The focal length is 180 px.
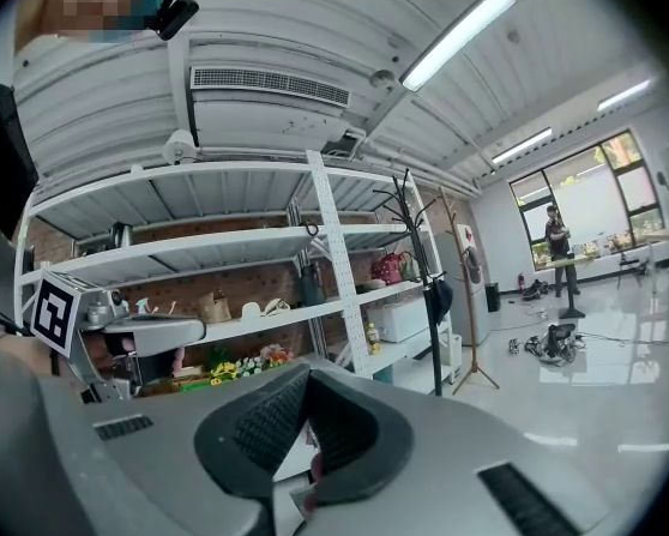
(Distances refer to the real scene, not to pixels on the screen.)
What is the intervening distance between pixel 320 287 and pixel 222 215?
1008 millimetres

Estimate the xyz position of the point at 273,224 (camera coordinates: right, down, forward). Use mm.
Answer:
(-525, -384, 1511)

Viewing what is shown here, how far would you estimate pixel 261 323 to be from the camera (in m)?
0.731

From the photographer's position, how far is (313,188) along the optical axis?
131.2cm

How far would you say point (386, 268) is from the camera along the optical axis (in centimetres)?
135.5

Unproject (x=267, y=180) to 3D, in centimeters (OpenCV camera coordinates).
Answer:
(-41.1, -56.2, 104.4)

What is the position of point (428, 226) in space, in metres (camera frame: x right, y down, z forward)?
(0.822, -0.369, 1.494)

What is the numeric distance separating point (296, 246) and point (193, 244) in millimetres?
619

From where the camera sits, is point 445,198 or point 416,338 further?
point 445,198

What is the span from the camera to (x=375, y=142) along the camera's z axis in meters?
2.190

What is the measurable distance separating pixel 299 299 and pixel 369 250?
0.920 meters

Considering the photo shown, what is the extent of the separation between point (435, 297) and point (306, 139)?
5.726 feet

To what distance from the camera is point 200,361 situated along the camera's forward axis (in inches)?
40.35

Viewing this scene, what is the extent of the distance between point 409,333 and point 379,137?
2367 mm

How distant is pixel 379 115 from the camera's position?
5.359ft

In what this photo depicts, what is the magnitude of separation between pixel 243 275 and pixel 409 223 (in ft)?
4.109

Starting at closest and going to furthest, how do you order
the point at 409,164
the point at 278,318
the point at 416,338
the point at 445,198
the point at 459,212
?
the point at 278,318 → the point at 416,338 → the point at 445,198 → the point at 409,164 → the point at 459,212

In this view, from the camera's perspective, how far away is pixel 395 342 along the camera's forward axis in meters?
1.243

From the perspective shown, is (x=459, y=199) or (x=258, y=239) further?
(x=459, y=199)

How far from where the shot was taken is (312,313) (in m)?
0.852

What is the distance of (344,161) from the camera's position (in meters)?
1.929

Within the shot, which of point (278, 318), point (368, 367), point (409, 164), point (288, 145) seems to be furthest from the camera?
point (409, 164)
